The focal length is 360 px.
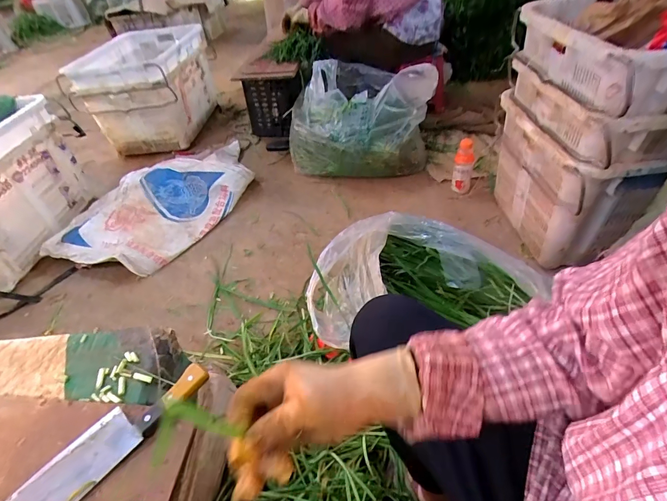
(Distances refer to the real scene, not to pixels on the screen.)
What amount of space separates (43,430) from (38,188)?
1114 mm

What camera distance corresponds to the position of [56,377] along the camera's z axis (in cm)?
52.2

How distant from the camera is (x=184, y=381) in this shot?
467mm

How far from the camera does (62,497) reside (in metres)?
0.400

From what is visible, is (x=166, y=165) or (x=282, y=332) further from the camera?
(x=166, y=165)

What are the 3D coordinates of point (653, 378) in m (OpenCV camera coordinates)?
(0.187, 0.075, 0.212)

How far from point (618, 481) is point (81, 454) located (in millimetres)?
527

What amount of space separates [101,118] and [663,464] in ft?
6.528

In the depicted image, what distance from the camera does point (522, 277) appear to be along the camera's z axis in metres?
0.828

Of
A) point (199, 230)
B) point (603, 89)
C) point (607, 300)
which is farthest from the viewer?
point (199, 230)

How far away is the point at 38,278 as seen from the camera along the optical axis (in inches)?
47.06

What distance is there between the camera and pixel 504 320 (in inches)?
14.15

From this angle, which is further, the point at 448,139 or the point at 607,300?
the point at 448,139

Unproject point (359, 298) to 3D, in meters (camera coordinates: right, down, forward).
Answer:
(0.058, 0.105, 0.795)

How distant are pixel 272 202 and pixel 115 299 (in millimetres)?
617

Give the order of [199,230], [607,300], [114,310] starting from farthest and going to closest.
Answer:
[199,230]
[114,310]
[607,300]

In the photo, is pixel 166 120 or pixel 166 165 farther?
pixel 166 120

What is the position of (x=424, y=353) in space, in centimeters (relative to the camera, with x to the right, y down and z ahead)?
(8.4, 9.5, 33.3)

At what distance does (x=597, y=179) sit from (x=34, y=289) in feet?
5.248

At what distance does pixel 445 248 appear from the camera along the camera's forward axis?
857 mm

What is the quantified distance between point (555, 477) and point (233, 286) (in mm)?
929

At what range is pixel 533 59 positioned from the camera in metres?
0.890

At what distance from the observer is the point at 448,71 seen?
1.790 m
